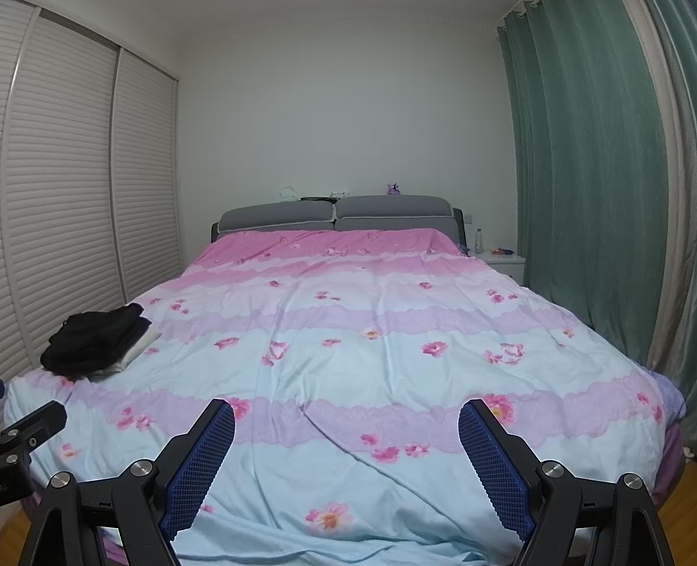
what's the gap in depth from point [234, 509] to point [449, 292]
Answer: 0.72 meters.
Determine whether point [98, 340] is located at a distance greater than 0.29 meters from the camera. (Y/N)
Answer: Y.
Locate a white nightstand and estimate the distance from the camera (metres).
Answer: [505, 264], 2.34 meters
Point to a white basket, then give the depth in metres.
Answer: Can't see any white basket.
